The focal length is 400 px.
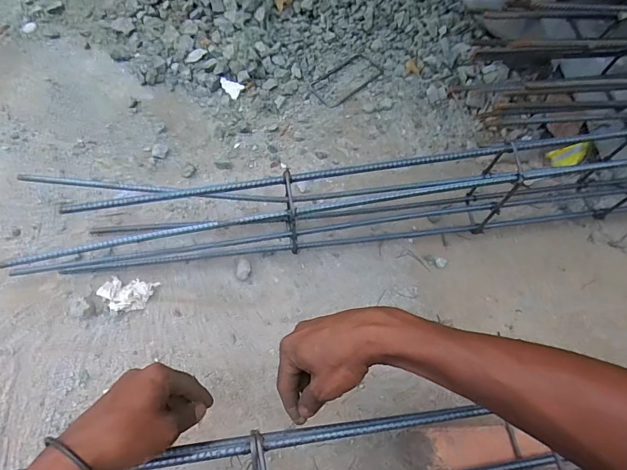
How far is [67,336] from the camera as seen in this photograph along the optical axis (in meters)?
0.523

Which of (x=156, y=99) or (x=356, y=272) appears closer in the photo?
(x=356, y=272)

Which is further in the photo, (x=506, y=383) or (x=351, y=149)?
(x=351, y=149)

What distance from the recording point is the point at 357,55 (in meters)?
0.828

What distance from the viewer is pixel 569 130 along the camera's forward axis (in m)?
0.758

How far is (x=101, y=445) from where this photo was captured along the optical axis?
26.7cm

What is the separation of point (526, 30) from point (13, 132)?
105.5cm

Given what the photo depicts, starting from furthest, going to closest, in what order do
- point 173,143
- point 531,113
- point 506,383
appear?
point 531,113 → point 173,143 → point 506,383

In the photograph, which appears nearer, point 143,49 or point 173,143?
point 173,143

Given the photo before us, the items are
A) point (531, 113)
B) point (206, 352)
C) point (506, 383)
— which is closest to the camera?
point (506, 383)

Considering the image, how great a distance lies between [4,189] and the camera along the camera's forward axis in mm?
602

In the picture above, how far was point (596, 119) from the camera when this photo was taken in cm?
73.1

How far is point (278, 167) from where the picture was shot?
2.238 ft

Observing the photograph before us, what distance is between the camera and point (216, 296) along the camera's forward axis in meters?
0.575

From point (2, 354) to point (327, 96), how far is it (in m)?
0.662

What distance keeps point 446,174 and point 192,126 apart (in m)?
0.466

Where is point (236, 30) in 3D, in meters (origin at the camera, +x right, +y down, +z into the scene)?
(-0.158, -0.416, 0.802)

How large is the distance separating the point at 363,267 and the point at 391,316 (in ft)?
0.960

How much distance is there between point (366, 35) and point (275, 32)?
193mm

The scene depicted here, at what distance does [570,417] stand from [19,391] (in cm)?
58.3

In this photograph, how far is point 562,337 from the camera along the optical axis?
59.8 cm

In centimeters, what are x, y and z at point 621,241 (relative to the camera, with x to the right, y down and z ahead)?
(49.9, 1.1, 67.2)

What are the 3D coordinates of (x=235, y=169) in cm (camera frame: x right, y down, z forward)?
(-13.5, -11.3, 67.9)
